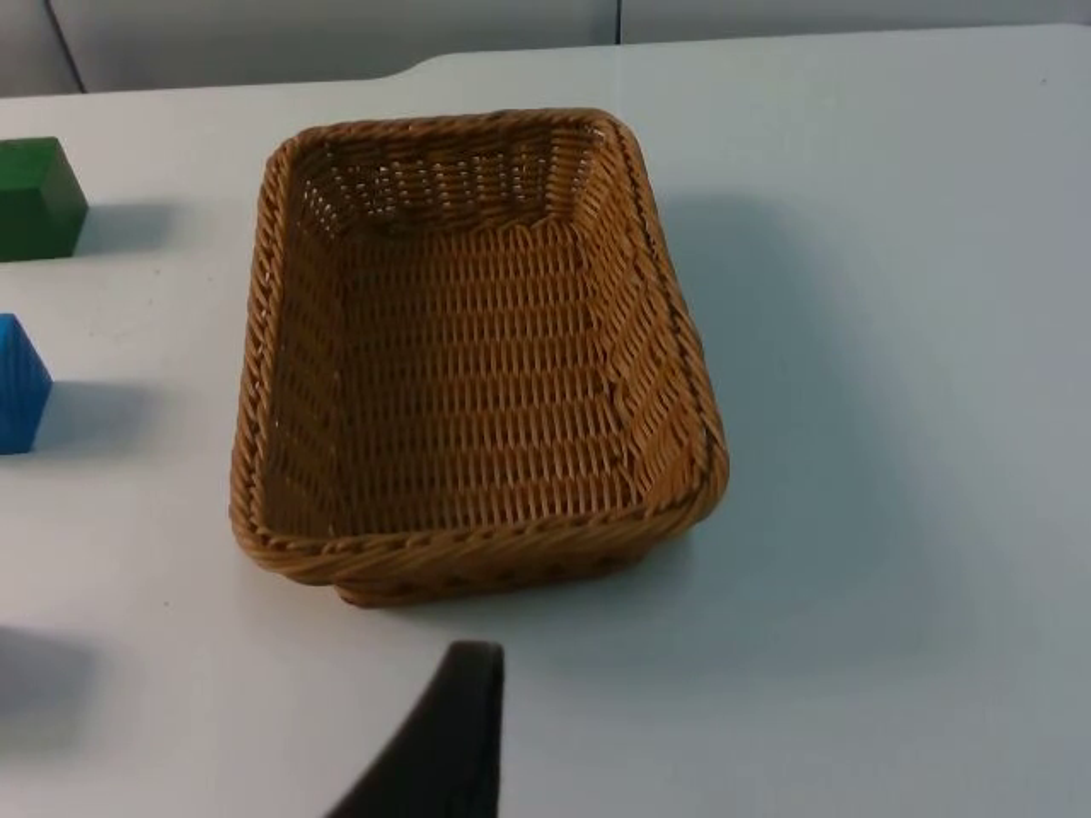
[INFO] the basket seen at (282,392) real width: 8 inches
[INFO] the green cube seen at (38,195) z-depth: 23 inches
